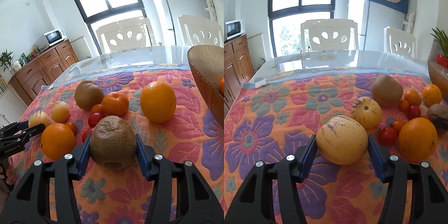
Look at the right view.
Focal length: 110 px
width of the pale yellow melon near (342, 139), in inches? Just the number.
1.9
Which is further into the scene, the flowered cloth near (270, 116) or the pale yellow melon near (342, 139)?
flowered cloth
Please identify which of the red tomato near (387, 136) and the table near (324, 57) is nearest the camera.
red tomato
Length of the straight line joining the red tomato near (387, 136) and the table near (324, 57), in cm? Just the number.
37.8
